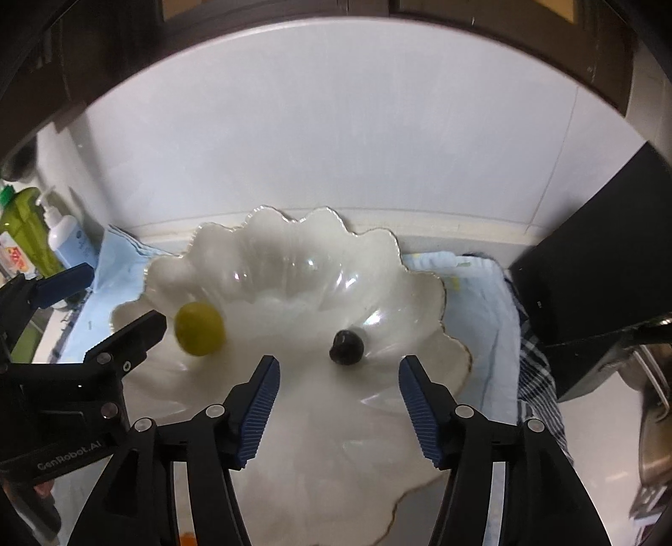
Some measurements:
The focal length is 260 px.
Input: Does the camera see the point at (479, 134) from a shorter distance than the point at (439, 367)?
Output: No.
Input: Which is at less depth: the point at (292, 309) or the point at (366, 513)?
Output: The point at (366, 513).
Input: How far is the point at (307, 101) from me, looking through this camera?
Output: 178 mm.
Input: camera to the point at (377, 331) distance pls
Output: 208 mm.
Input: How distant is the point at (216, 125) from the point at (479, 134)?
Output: 233 mm.
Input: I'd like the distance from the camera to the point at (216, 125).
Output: 190 mm.
